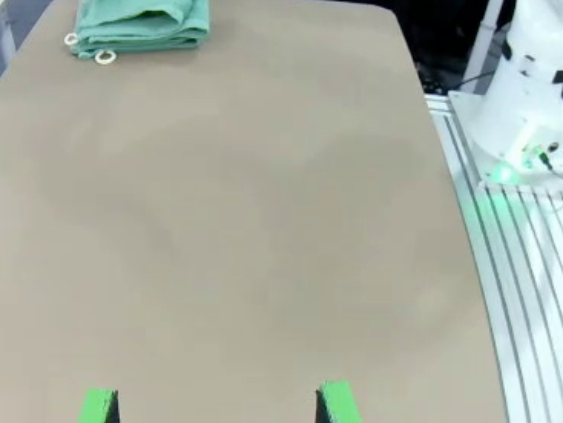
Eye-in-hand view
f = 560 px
1. Let me know the depth of the point at <365, 213>.
Approximately 58.7 cm.
2. Tell me which of the point at <115, 42> and the point at <523, 373> is more distant from the lens.
The point at <115, 42>.
3. What depth does the camera see the point at <74, 32> at?
Approximately 80.4 cm.
4. Give the 3D distance separating the point at <523, 373> and the point at <74, 32>.
Approximately 80.5 cm.
5. What's the distance to the point at <120, 383> from the camera position?
Approximately 42.7 cm.
